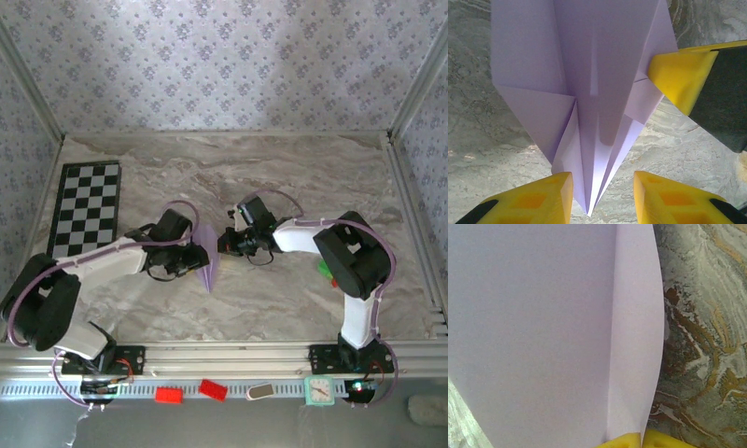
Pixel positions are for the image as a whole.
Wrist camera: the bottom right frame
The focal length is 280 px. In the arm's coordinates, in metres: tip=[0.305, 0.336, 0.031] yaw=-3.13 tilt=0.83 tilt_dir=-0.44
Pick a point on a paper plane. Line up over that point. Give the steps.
Paper plane: pixel (550, 325)
Spot straight below the gripper: (665, 433)
Offset right in the picture ≈ -0.034 m
Offset up in the picture ≈ 0.040 m
Picture right, in the arm's axes = (cos(yaw), sin(yaw)) = (cos(-3.13), sin(-3.13)) = (-1.000, -0.012)
Picture up, in the arm's axes = (-sin(yaw), cos(yaw)) = (0.012, -1.000)
Move = offset right × picture right + offset up × picture up = -0.034 × (-1.000, -0.012) + 0.040 × (0.012, -1.000) = (0.034, -0.040) m
Target = tip + move = (0.305, 0.336) + (0.034, -0.040) = (0.339, 0.296) m
Length of the move = √(0.034² + (-0.040)²) = 0.052 m
Already lined up (within 0.02 m)? 0.052 ≥ 0.02, so no
